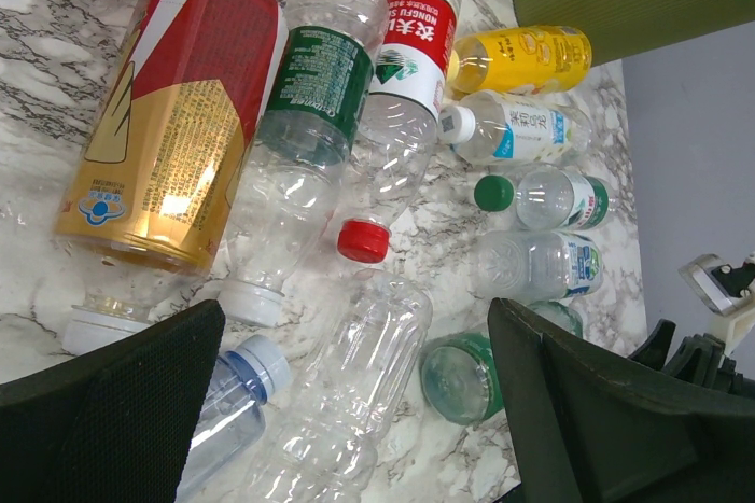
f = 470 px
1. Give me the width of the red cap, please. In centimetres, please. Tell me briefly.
About 3.2 centimeters, judging by the image.
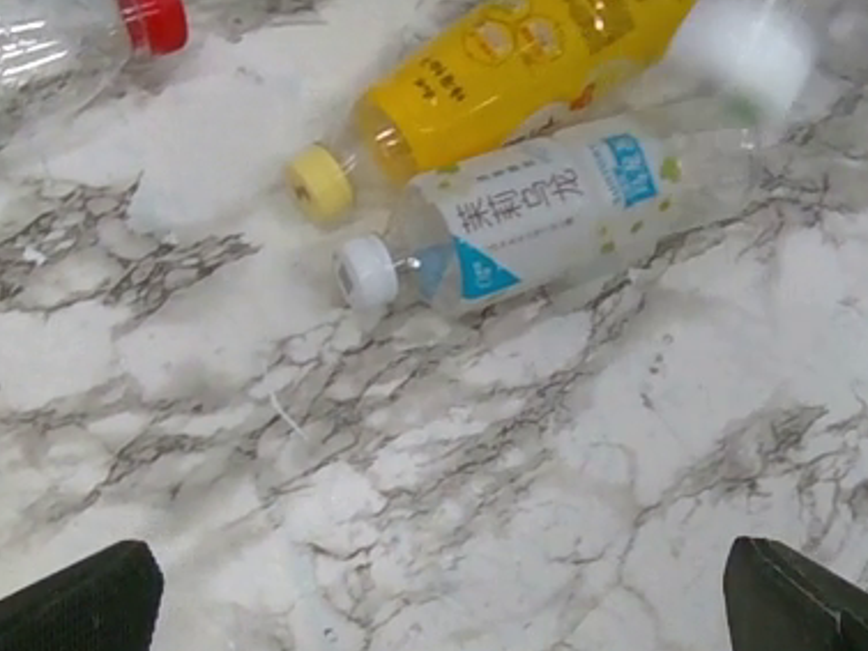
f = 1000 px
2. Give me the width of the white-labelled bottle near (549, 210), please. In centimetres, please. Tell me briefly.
About 6.5 centimeters, judging by the image.
